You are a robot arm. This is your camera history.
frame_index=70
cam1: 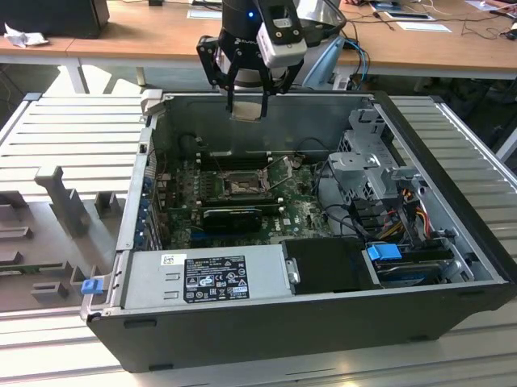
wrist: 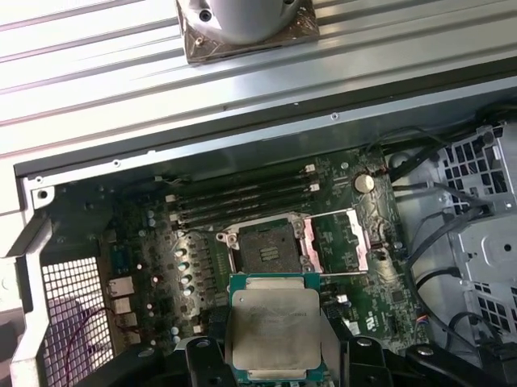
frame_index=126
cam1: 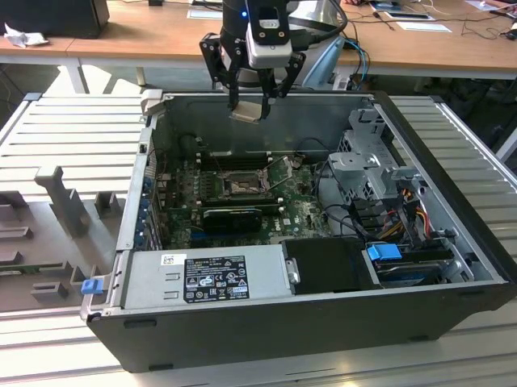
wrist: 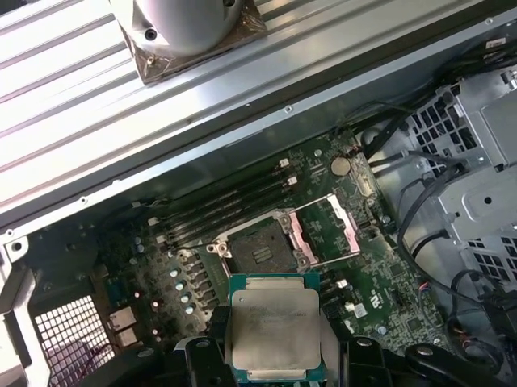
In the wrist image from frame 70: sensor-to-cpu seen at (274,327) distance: 6 in
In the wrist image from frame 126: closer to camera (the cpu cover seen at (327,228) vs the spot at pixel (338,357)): the spot at pixel (338,357)
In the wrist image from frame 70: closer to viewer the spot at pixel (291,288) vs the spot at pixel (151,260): the spot at pixel (291,288)
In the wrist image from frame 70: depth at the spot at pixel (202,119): 15 in
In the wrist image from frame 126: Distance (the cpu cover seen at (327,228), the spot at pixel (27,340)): 11 in
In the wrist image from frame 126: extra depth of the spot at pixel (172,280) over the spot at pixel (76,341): 3 in
